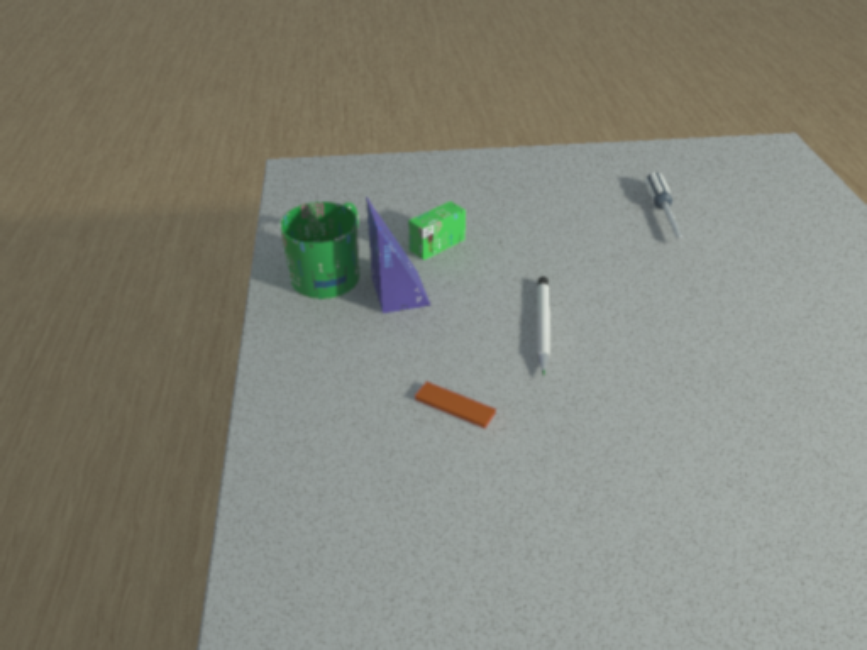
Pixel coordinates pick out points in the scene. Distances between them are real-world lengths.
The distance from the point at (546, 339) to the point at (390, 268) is 15.2 cm.
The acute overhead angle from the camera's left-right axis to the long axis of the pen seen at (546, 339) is 84 degrees.
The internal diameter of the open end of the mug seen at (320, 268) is 7.0 cm.
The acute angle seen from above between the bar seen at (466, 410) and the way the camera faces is 61 degrees.
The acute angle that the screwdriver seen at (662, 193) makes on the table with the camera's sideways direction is 89 degrees.
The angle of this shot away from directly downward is 49 degrees.
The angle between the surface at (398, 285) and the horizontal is 90 degrees.
